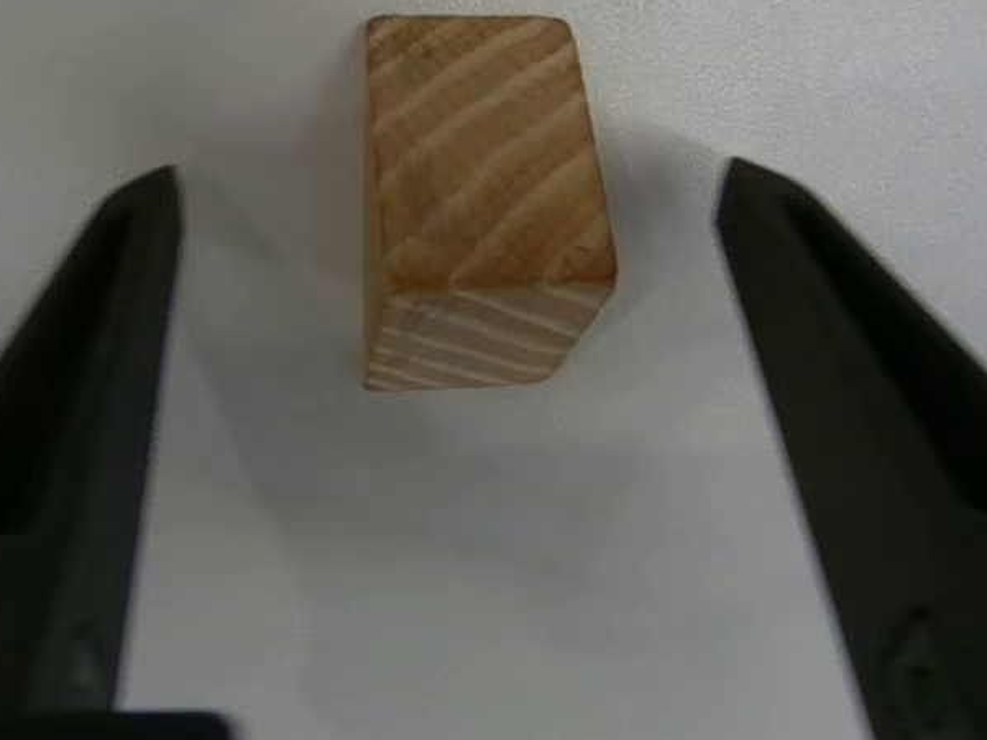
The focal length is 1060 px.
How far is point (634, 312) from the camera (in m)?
0.143
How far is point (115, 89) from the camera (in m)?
0.125
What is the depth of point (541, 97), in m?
0.121
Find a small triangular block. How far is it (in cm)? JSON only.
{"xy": [483, 202], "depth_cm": 11.7}
